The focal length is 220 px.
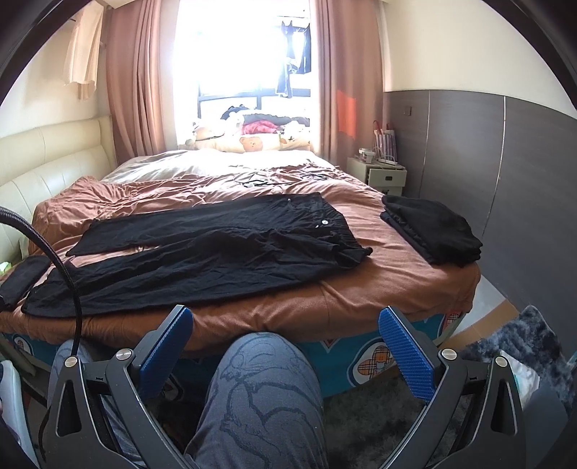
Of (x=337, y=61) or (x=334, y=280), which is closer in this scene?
(x=334, y=280)

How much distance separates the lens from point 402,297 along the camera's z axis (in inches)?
14.84

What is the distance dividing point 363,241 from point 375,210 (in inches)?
9.51

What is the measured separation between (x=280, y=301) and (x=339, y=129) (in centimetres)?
186.4

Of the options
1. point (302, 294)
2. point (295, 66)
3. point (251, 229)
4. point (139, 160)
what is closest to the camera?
point (302, 294)

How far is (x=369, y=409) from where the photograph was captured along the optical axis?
496 millimetres

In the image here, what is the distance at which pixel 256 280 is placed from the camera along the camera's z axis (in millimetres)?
393

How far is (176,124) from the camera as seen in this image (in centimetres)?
158.8

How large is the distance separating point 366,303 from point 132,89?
215.7cm

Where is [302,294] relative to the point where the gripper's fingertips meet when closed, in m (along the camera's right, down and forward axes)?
(0.027, 0.045, 0.246)

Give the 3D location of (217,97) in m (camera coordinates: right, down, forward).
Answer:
(-0.799, -1.729, 2.170)

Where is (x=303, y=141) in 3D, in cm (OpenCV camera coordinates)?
(15.2, -91.4, 185.4)

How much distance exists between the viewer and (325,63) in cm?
143.7

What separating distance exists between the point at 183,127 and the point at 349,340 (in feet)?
6.864

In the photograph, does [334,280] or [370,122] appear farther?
[370,122]

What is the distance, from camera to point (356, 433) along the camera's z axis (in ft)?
1.435

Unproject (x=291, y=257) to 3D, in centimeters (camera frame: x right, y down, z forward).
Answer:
(1.1, 2.2, 44.1)

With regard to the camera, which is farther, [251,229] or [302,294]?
[251,229]

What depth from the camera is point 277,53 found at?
168.0 cm

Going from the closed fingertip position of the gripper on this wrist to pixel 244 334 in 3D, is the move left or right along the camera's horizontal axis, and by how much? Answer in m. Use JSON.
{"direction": "left", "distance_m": 0.064}

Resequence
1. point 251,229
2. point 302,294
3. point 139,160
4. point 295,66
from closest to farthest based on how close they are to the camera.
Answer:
point 302,294 < point 251,229 < point 139,160 < point 295,66

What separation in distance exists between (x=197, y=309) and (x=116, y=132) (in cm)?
200.1

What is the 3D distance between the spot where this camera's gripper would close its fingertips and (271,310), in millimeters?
231

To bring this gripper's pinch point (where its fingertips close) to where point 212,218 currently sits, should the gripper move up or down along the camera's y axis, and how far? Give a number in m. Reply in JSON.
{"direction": "up", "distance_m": 0.111}

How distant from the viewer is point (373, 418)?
0.468 meters

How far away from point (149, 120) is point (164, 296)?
1.785 meters

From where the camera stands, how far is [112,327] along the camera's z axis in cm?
29.5
